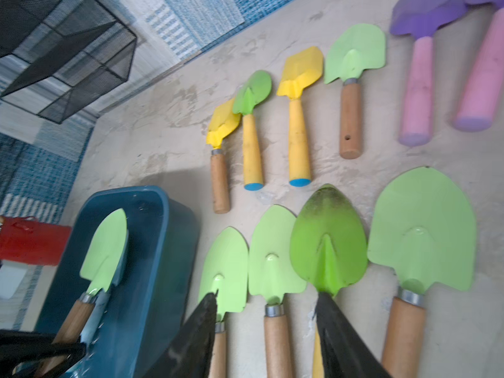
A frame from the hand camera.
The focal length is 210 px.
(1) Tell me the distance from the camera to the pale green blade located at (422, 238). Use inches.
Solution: 6.8
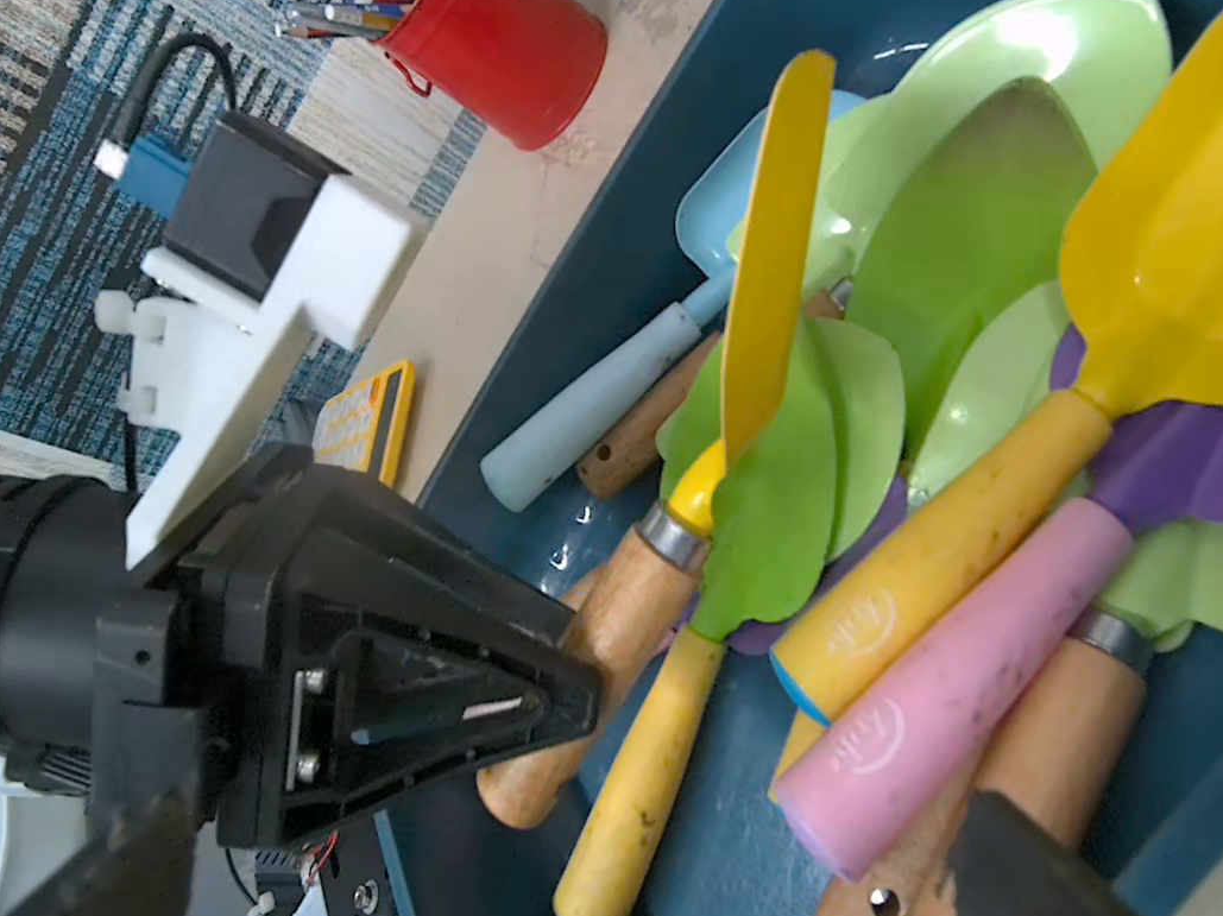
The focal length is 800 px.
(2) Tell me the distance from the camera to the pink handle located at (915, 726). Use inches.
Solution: 7.3
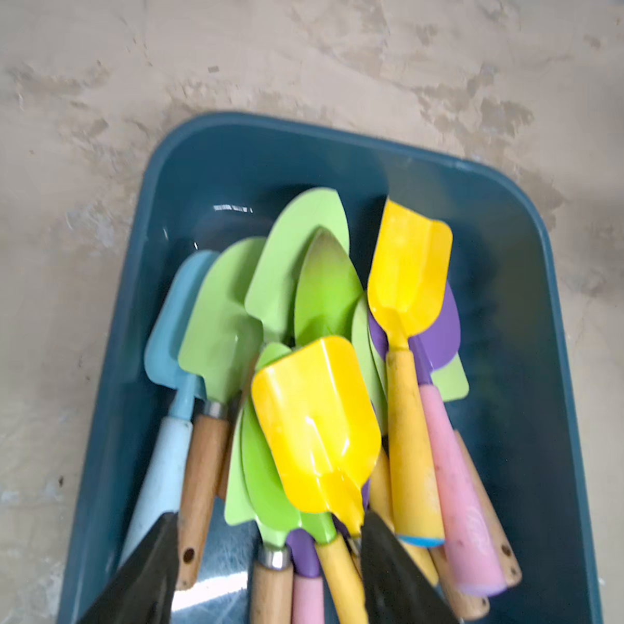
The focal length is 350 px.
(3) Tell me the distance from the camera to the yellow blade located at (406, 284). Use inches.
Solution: 9.4
